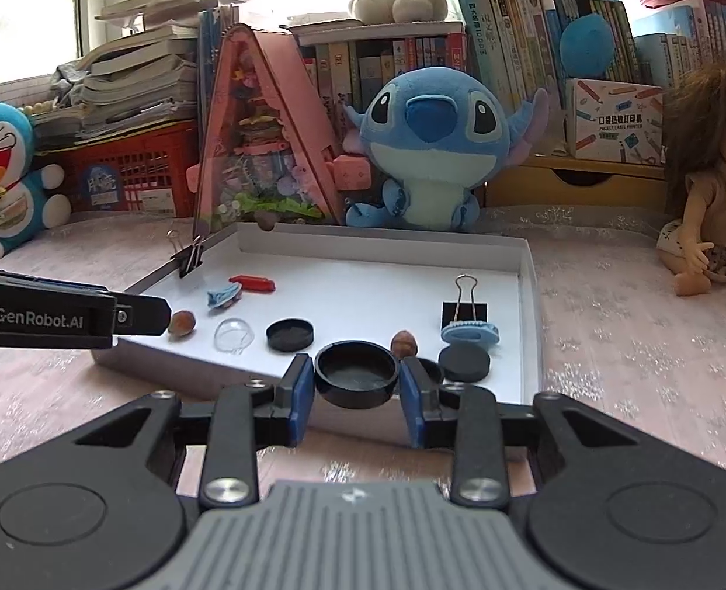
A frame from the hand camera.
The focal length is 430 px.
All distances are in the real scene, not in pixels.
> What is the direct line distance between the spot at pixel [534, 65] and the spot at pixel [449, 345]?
approx 39.8 cm
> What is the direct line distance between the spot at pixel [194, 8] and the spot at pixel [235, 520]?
approx 66.1 cm
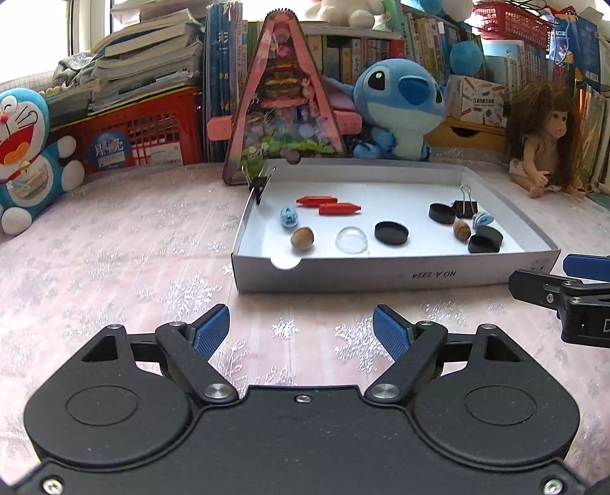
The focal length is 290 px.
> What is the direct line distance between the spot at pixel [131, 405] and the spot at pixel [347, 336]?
approx 14.8 cm
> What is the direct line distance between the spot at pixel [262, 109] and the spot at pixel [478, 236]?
approx 31.6 cm
